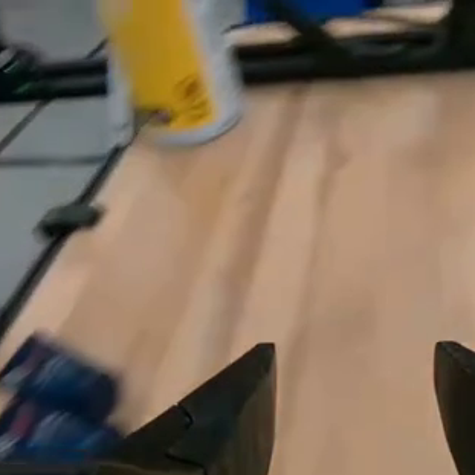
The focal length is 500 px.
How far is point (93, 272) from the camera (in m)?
0.405
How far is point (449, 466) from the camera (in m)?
0.260
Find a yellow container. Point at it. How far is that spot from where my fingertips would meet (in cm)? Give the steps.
Where the fingertips would meet: at (353, 361), depth ≈ 10.9 cm
Yellow container: at (170, 48), depth ≈ 43.8 cm
Ahead = object depth − fingertip depth = 43.8 − 10.9 = 32.9 cm
Right of the fingertips ≈ -13.2 cm
Down from the fingertips ≈ -22.3 cm
Straight-line distance = √(ahead² + right² + down²) = √(32.9² + (-13.2)² + (-22.3)²) = 41.9 cm
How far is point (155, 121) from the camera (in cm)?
49.7
